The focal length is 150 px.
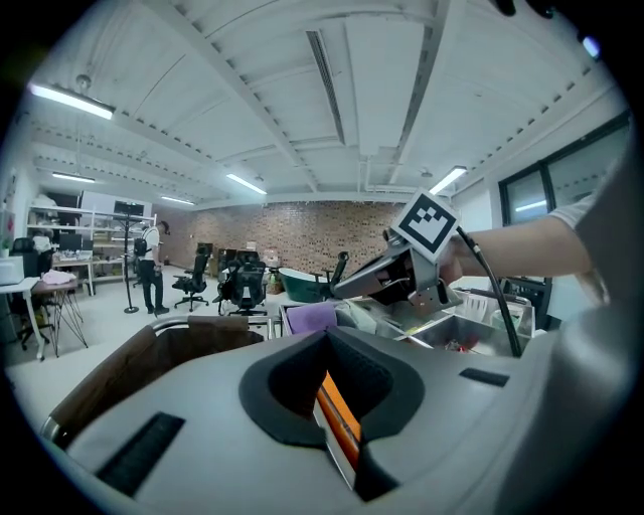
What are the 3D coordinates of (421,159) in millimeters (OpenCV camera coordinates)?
(1715, -1683, 2160)

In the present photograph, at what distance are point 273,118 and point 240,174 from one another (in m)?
2.021

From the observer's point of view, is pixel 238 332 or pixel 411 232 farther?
pixel 238 332

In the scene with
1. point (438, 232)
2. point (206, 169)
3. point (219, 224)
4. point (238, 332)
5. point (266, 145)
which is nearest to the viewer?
point (438, 232)

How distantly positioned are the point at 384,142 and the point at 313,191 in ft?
7.896

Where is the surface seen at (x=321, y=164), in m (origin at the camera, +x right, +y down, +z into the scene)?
(-0.045, -1.792, 2.763)

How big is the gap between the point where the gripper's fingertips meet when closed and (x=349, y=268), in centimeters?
358.0

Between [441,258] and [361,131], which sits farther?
[361,131]

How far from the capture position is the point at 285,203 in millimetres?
3951

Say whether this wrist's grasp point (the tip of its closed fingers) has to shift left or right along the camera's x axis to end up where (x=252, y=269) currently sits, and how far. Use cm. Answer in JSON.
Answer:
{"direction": "left", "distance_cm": 101.7}

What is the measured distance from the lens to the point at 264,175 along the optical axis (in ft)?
10.539

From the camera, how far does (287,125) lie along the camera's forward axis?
1700mm

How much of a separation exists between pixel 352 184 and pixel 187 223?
6.048 m

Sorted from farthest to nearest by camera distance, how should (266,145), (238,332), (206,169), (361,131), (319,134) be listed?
(206,169), (266,145), (319,134), (361,131), (238,332)

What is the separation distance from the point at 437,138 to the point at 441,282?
8.729 feet

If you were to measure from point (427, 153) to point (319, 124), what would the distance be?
179.6 centimetres

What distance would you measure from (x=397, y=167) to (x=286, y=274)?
3.058m

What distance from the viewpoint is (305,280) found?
3070 millimetres

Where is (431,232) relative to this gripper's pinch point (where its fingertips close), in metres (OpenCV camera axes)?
(0.114, -0.078, 0.041)

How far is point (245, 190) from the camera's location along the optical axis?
3.909 metres

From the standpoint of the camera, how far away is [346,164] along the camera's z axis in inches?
106.34

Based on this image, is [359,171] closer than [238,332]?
No

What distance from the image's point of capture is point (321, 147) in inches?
87.44

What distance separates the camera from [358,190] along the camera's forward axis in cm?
317.3

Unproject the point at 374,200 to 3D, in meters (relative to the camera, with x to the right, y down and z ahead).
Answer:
(1.199, -1.272, 3.373)

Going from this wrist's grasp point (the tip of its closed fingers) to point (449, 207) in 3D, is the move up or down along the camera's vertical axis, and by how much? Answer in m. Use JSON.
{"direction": "up", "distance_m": 0.109}

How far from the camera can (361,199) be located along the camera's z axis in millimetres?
3435
